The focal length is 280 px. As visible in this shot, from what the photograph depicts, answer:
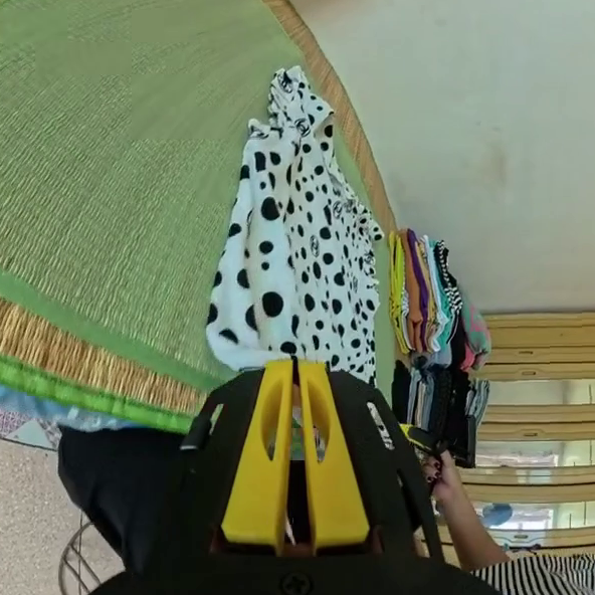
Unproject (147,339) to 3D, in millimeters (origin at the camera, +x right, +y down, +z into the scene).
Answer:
(-103, 24, 176)

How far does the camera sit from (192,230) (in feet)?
0.762

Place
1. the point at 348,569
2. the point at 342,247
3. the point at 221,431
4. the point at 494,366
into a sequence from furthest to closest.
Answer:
the point at 494,366
the point at 342,247
the point at 221,431
the point at 348,569

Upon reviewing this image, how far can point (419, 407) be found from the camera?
1055 mm

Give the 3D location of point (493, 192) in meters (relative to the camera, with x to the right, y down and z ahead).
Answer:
(0.712, -0.434, 0.893)

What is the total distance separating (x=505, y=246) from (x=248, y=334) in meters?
1.332

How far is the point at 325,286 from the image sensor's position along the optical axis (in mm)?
419

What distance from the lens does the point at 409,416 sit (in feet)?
3.339

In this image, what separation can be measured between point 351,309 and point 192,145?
36.1 cm

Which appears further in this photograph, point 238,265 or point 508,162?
point 508,162

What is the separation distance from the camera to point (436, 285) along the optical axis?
2.723ft

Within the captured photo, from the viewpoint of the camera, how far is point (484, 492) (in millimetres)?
1029

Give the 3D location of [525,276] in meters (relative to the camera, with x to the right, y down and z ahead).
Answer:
(1.179, -0.184, 1.219)

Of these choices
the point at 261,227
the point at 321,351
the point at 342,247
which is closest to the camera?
the point at 261,227

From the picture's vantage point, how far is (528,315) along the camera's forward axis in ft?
4.622

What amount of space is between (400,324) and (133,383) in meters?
0.831

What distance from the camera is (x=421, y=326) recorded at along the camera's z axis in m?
0.832

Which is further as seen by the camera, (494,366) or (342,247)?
(494,366)

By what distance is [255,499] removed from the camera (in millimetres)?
57

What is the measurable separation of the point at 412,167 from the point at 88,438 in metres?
1.086

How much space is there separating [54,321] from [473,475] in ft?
5.645

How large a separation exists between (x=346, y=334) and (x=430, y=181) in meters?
0.785

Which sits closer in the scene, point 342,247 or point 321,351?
point 321,351
